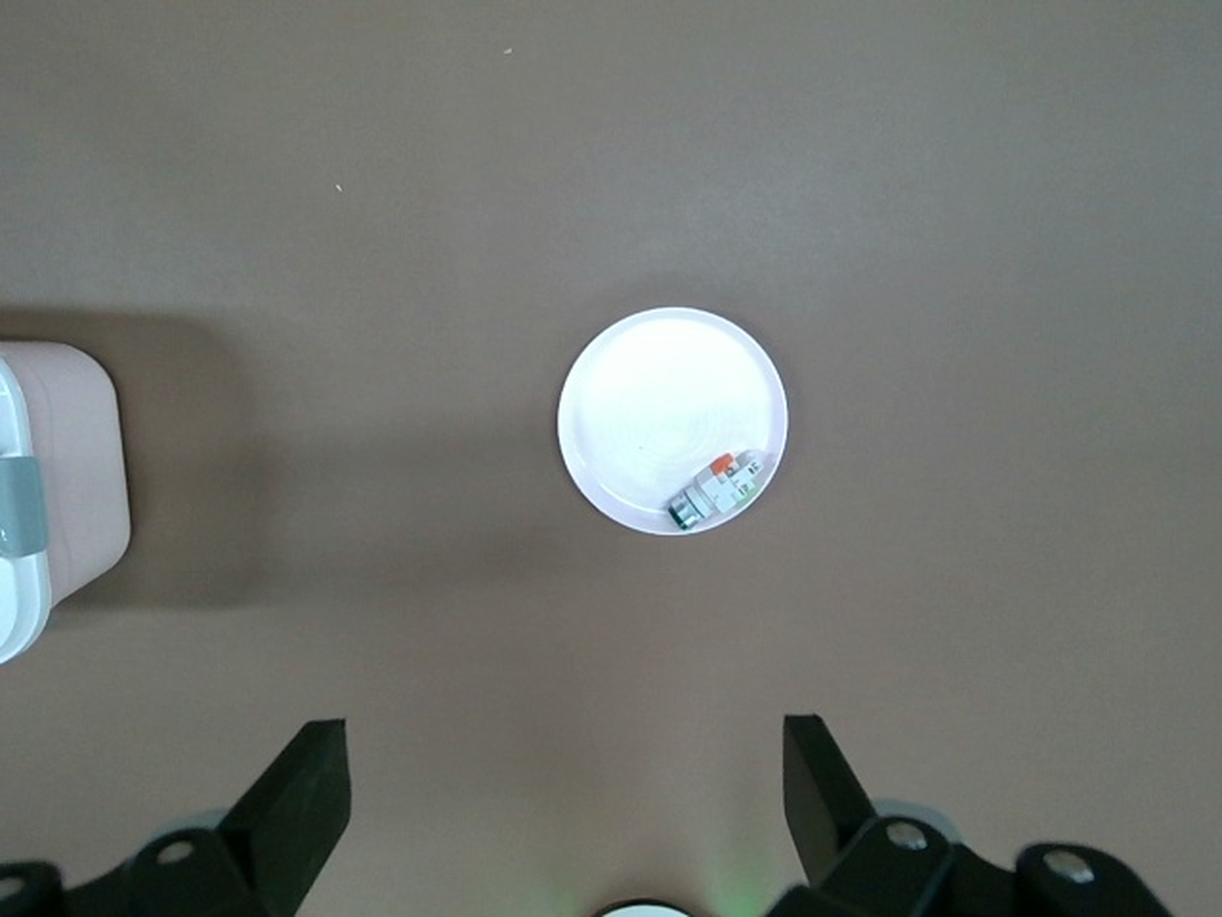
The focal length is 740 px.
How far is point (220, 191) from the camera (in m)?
0.58
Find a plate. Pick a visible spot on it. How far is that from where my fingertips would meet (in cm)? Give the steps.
Where the fingertips would meet: pixel (566, 730), depth ≈ 16.4 cm
Plate: pixel (673, 390), depth ≈ 60.5 cm
Ahead = object depth − fingertip depth = 60.5 − 16.4 = 44.1 cm
Right of the fingertips ≈ 5.8 cm
Down from the fingertips ≈ -11.8 cm
Distance = √(ahead² + right² + down²) = √(44.1² + 5.8² + (-11.8)²) = 46.0 cm
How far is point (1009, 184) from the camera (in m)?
0.57
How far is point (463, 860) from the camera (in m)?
0.69
